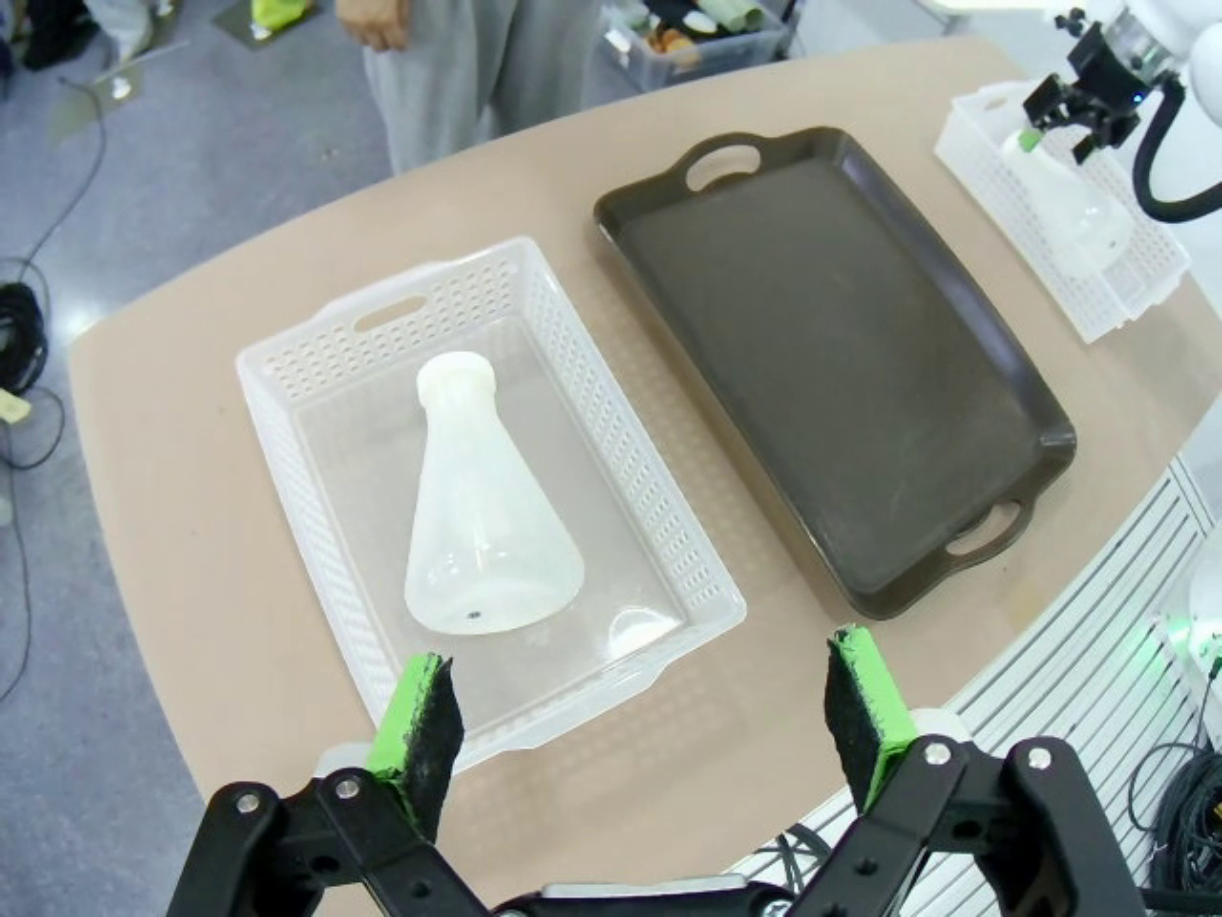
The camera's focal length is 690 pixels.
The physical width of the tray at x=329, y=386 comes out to 21.1 cm.
